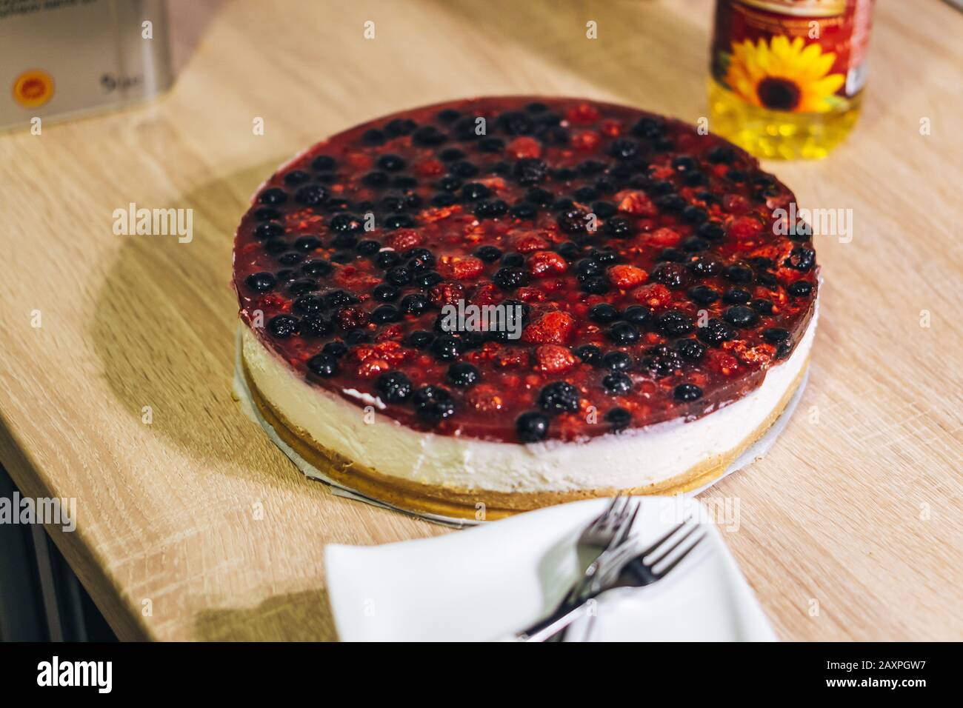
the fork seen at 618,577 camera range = 0.721 meters
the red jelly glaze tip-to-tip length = 0.263 meters
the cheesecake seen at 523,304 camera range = 0.802 meters
